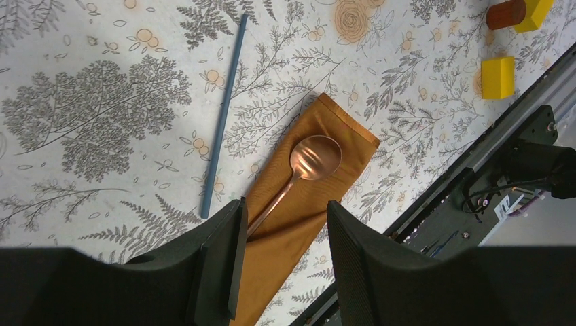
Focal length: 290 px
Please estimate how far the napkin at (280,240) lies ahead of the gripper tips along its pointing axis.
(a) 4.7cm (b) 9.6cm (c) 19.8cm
(a)

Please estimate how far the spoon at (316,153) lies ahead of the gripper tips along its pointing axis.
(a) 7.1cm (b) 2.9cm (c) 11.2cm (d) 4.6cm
(c)

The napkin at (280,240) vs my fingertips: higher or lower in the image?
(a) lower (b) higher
(a)

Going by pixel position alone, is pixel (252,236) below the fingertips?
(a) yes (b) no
(a)

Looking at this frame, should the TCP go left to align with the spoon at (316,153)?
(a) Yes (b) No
(b)

